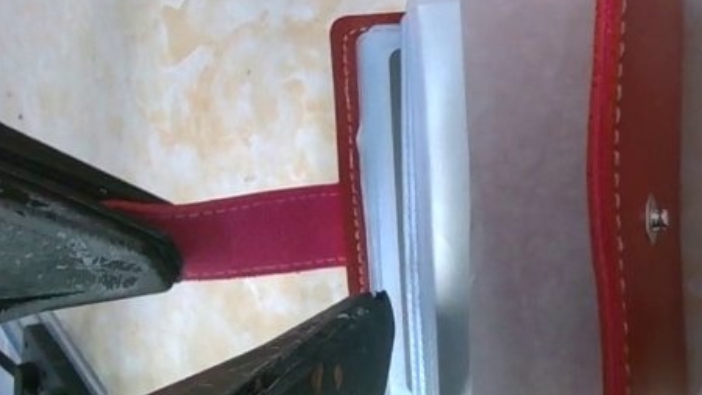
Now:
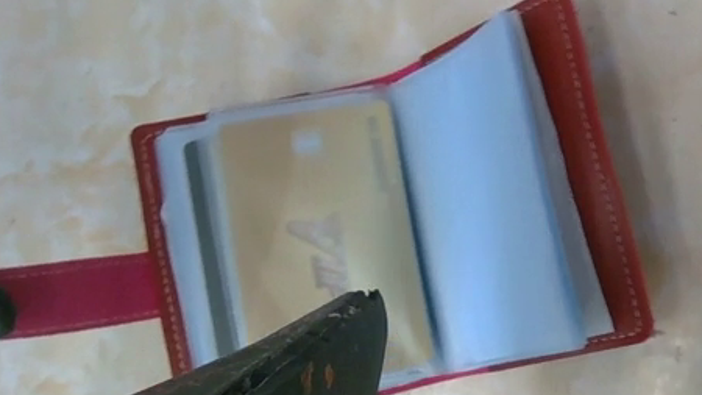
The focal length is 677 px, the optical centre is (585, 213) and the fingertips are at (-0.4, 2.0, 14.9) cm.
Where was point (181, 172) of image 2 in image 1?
[383, 85]
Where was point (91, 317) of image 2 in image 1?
[270, 262]
